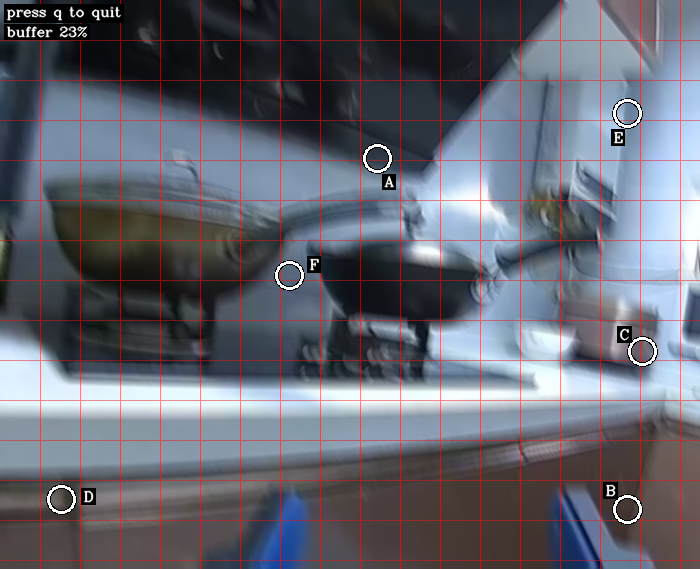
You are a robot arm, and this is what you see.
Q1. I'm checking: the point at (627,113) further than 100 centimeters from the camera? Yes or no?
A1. Yes.

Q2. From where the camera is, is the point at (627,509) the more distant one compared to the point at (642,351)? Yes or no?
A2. No.

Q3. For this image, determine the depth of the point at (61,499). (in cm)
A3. 32.1 centimeters.

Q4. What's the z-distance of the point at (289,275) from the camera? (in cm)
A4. 110.9 centimeters.

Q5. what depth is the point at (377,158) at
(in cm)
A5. 116.1 centimeters.

